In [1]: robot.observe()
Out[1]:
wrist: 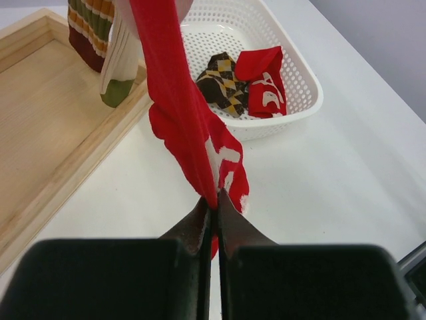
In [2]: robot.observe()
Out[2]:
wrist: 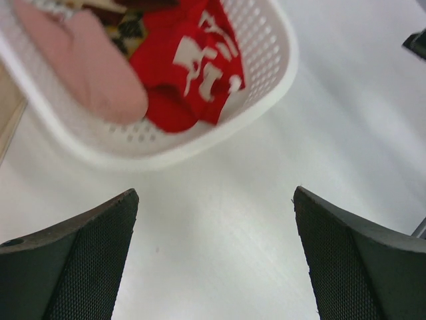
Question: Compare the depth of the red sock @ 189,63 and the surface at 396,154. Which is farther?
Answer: the surface at 396,154

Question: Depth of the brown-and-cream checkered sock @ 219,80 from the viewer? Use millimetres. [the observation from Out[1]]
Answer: roughly 470 mm

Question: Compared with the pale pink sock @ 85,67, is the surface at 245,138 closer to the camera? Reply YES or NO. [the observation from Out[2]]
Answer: NO

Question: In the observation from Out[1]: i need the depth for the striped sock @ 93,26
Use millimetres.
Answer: roughly 319 mm

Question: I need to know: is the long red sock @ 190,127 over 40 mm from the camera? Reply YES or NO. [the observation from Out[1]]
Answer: YES

